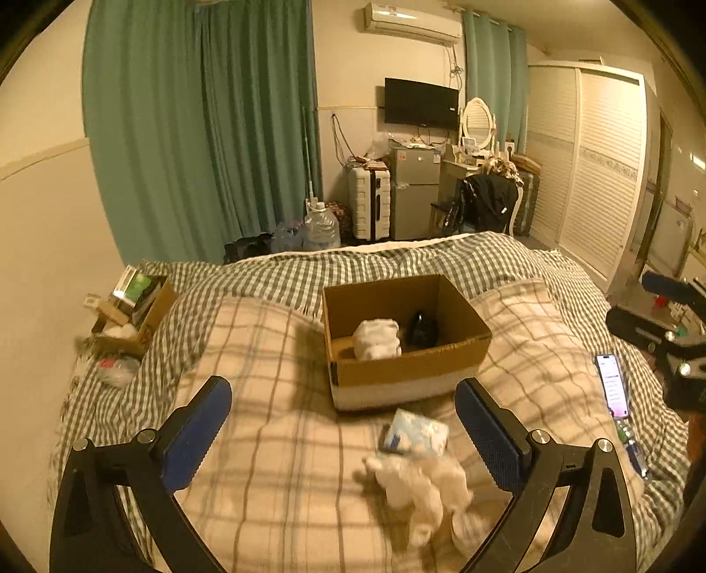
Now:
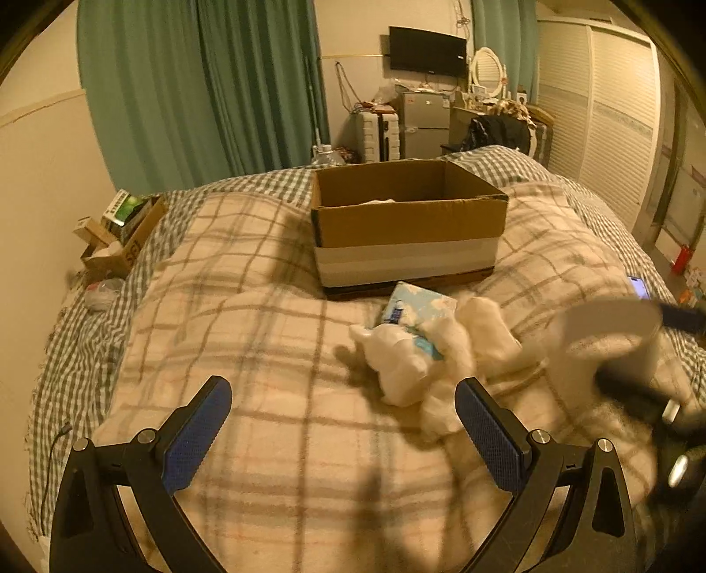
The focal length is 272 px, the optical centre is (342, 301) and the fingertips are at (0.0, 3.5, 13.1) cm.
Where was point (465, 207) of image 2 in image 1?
[455, 351]
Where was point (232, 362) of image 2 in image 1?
[281, 487]
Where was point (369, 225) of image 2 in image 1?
[375, 371]
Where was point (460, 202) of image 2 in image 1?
[450, 348]
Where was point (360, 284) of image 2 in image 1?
[365, 408]
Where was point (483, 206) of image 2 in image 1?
[470, 347]
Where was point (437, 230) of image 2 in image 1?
[430, 371]
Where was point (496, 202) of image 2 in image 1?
[481, 343]
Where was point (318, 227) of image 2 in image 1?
[336, 373]
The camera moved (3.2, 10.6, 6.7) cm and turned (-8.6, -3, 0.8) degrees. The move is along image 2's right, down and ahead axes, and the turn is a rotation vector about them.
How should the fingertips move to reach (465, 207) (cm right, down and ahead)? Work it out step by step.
Match in image 1: (455, 351)
Lens distortion: too large to triangulate
Estimated depth ~ 23.9 cm
Right of the camera ~ 12.3 cm
Down from the camera ~ -9.4 cm
From the fingertips = (right, down, depth) - fingertips = (12.3, -9.4, 23.9) - (0.0, 3.5, 13.1) = (12.3, -12.9, 10.8) cm
Would closing now pinch that exact spot? no
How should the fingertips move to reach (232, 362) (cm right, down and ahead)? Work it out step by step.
Match in image 1: (281, 487)
Lens distortion: too large to triangulate
Estimated depth ~ 18.0 cm
Right of the camera ~ -7.9 cm
Down from the camera ~ 4.3 cm
From the fingertips = (right, down, depth) - fingertips = (-7.9, 4.3, 18.0) - (0.0, 3.5, 13.1) = (-7.9, 0.8, 4.9) cm
Would closing now pinch that exact spot? no
